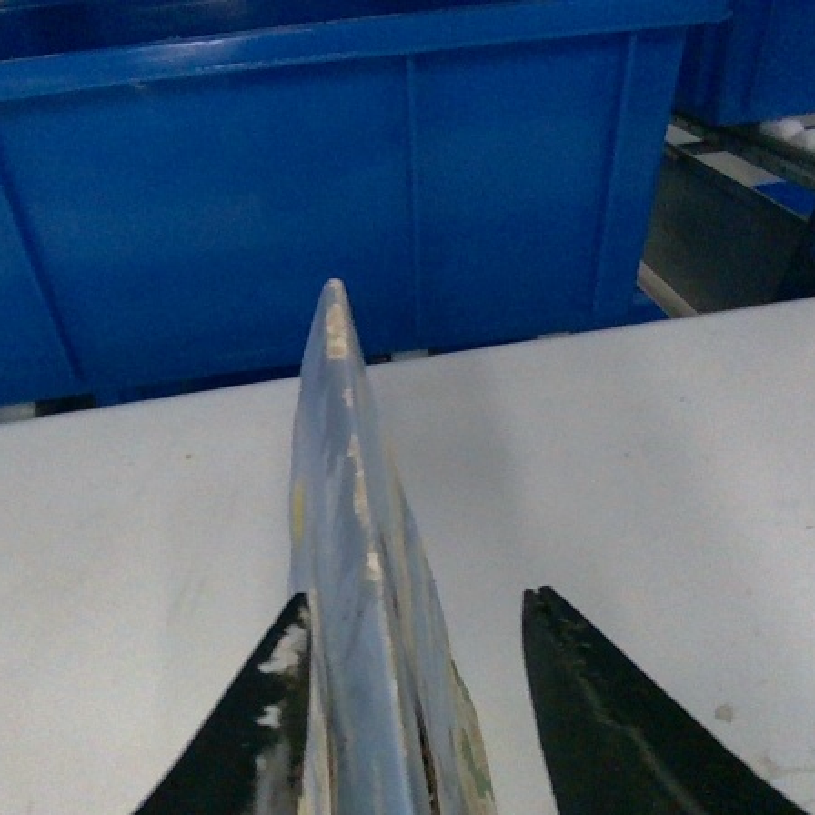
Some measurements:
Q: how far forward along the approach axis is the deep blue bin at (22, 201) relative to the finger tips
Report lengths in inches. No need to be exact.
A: 10 inches.
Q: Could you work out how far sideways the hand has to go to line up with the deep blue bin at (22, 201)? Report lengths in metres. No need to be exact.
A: 0.16 metres left.
